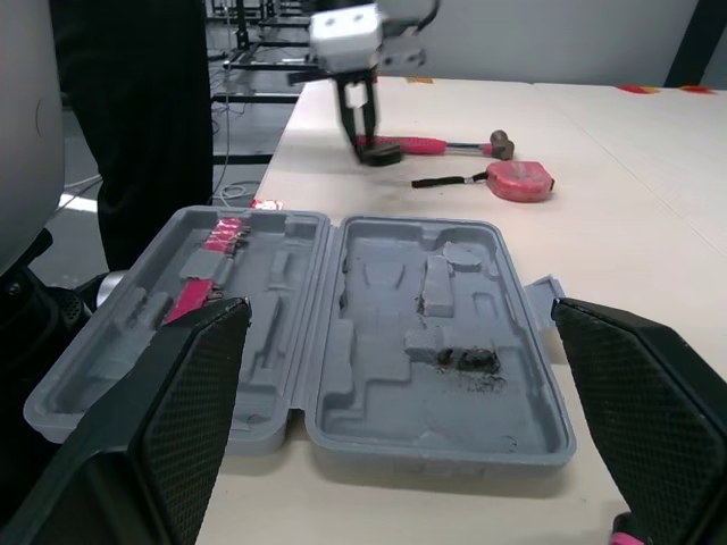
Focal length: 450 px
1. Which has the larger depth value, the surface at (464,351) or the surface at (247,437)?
Of the pair the surface at (464,351) and the surface at (247,437), the one farther out is the surface at (464,351).
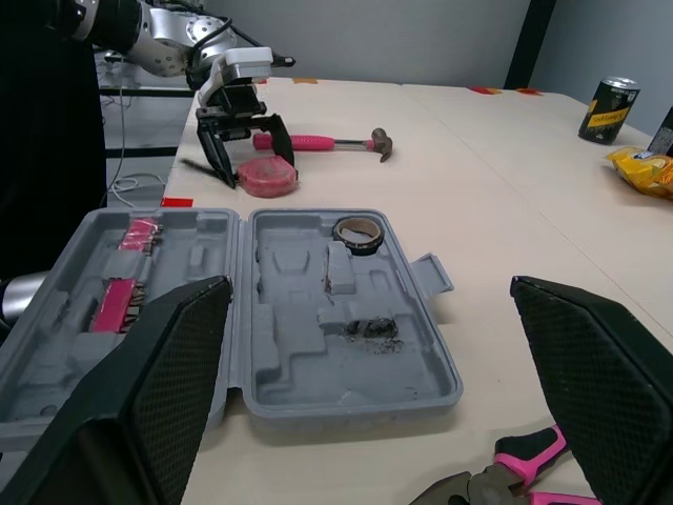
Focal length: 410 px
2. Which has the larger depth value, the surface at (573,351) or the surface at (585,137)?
Of the pair the surface at (573,351) and the surface at (585,137), the one farther out is the surface at (585,137).
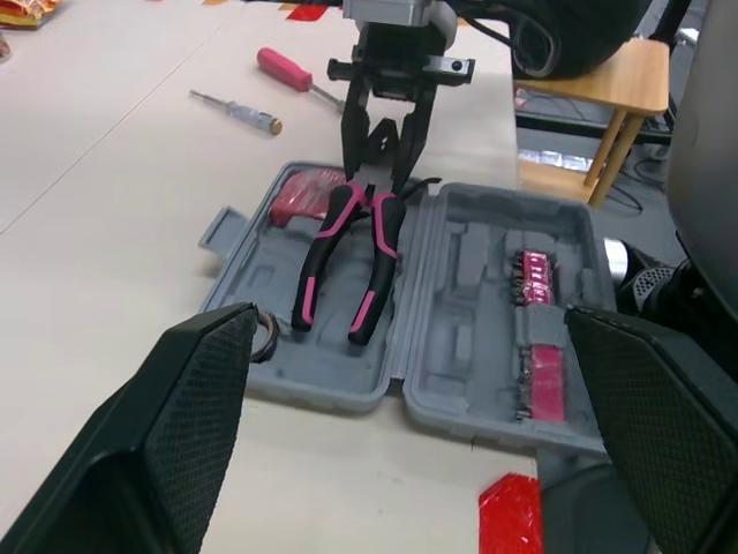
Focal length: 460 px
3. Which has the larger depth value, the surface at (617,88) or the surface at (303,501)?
Of the pair the surface at (617,88) and the surface at (303,501), the one farther out is the surface at (617,88).
